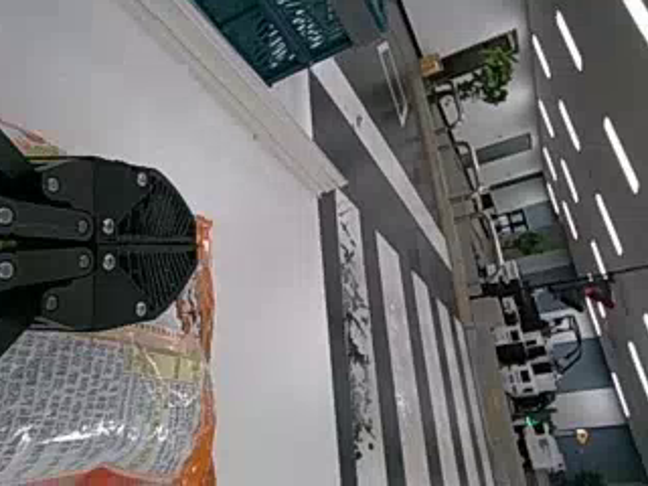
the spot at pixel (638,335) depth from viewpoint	7.97 metres
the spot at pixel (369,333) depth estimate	2.79 metres
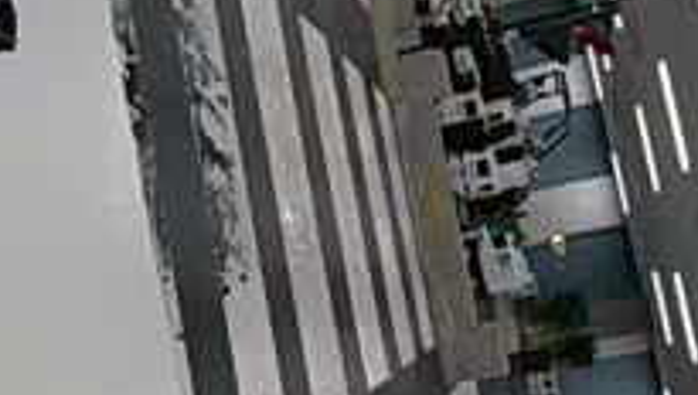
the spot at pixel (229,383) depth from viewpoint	2.48 metres
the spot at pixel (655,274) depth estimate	12.04 metres
